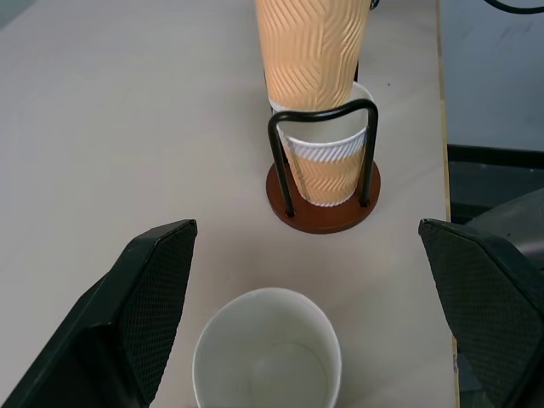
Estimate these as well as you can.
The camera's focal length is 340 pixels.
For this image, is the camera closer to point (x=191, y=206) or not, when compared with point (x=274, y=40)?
No

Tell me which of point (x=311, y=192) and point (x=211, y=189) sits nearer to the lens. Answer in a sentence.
Out of point (x=311, y=192) and point (x=211, y=189), closest to the camera is point (x=311, y=192).

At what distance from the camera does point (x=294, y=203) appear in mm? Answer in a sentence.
Point (x=294, y=203) sits 305 millimetres from the camera.

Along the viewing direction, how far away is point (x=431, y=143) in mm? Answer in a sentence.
Point (x=431, y=143) has a depth from the camera of 328 millimetres.

